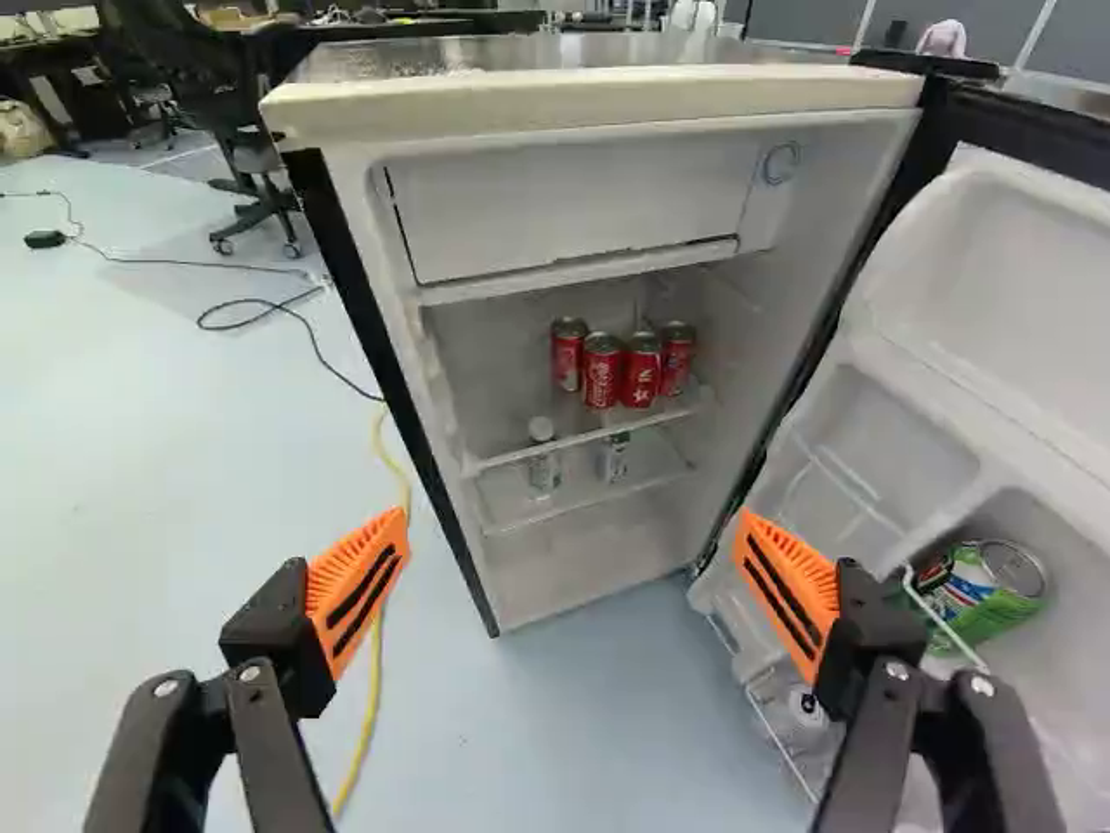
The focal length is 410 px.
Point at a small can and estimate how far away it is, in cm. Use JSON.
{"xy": [568, 330], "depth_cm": 58.8}
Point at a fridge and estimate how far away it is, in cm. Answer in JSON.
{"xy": [961, 243], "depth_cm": 30.1}
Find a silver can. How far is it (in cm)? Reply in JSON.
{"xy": [545, 467], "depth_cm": 69.3}
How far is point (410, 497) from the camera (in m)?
0.96
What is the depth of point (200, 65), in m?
1.31
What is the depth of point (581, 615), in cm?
79.2
